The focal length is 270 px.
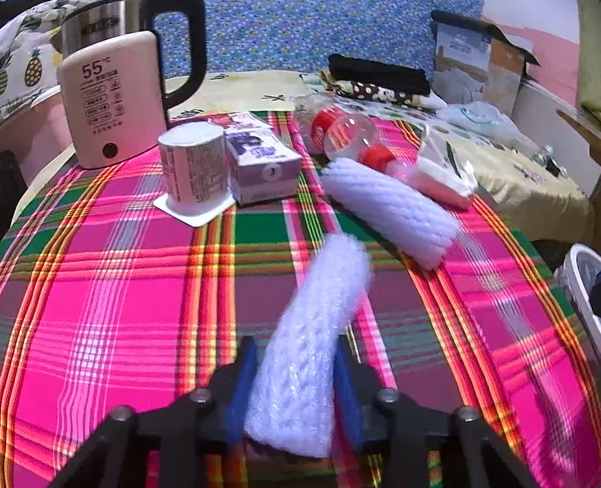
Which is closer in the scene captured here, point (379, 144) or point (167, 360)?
point (167, 360)

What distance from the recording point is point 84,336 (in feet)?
0.364

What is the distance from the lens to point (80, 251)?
157 millimetres

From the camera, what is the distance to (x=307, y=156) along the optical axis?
0.919 feet

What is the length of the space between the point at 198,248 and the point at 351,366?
0.124m

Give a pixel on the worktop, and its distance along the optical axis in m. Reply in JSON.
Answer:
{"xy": [119, 304], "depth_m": 0.131}

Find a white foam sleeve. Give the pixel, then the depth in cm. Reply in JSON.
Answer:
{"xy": [314, 336], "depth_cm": 9.9}

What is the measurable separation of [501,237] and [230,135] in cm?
27.1

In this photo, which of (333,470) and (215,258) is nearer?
(333,470)

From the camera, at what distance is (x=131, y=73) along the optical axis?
0.217 metres

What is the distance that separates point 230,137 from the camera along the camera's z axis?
0.217 metres

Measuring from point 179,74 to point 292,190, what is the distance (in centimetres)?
129.1

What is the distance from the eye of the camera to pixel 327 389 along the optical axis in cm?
8.6

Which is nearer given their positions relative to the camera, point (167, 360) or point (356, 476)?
point (356, 476)

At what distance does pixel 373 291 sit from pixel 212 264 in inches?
3.86

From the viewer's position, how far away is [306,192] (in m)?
0.227

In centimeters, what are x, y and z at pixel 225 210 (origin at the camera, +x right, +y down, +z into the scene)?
(-5.7, -2.6, 20.1)

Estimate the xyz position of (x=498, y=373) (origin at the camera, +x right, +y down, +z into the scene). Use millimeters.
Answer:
(117, 71, 114)

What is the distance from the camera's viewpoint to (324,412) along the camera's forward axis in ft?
0.258
